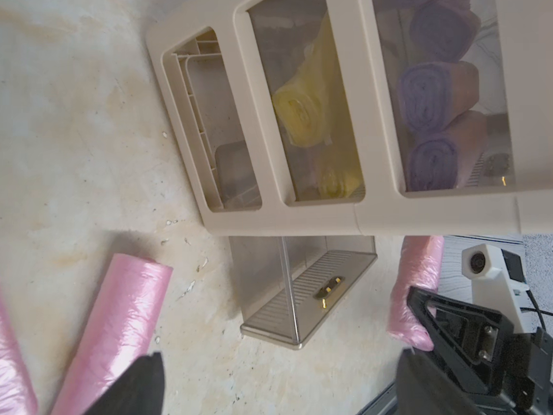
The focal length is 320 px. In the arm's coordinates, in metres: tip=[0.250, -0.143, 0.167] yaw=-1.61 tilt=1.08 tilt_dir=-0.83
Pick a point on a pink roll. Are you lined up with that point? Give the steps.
Pink roll: pixel (126, 309)
Going straight down, the gripper lands at: (55, 308)
Offset right in the picture ≈ 0.028 m
Offset up in the picture ≈ -0.002 m
Picture right, in the arm's axes = (cos(yaw), sin(yaw)) = (cos(-1.61), sin(-1.61)) = (-0.039, -0.999)
Picture up, in the arm's axes = (-sin(yaw), cos(yaw)) = (0.999, -0.039)
Move = offset right × picture right + offset up × picture up = 0.028 × (-0.039, -0.999) + (-0.002) × (0.999, -0.039) = (-0.003, -0.028) m
New position = tip + move = (0.250, -0.143) + (-0.003, -0.028) = (0.247, -0.171) m
Length of the move = √((-0.003)² + (-0.028)²) = 0.028 m
Lined up (within 0.02 m)? 0.028 ≥ 0.02, so no
